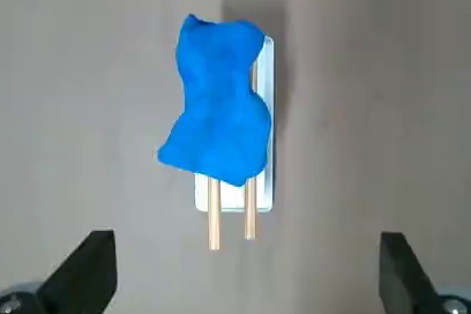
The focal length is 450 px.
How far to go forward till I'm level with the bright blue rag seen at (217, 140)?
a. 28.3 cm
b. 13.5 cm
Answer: a
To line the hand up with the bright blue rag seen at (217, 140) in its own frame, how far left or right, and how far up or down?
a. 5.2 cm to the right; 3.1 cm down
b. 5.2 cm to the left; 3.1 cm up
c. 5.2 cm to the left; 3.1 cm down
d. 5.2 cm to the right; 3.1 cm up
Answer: c
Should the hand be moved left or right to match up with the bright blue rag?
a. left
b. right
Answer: a
